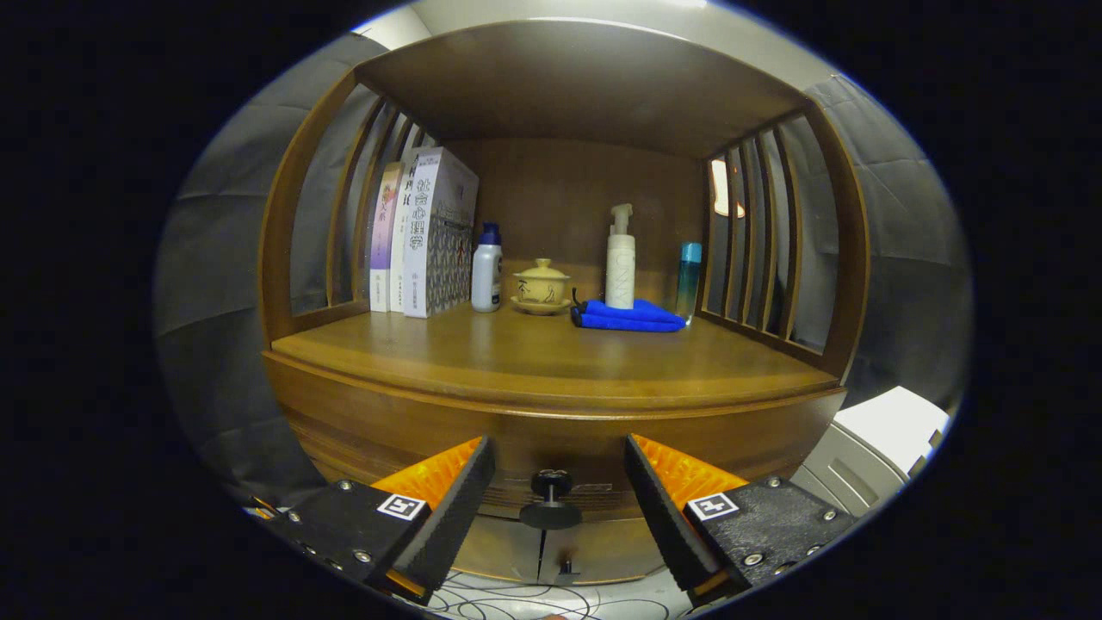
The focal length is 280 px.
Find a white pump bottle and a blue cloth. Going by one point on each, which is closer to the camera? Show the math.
White pump bottle: at (622, 242), depth ~ 39.3 cm
Blue cloth: at (598, 317), depth ~ 32.7 cm
Compare the depths: 32.7 < 39.3
Closer to the camera: blue cloth
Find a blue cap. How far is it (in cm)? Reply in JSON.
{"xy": [690, 248], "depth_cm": 38.1}
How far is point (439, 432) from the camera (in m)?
0.148
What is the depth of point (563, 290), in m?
0.386
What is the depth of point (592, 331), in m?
0.314
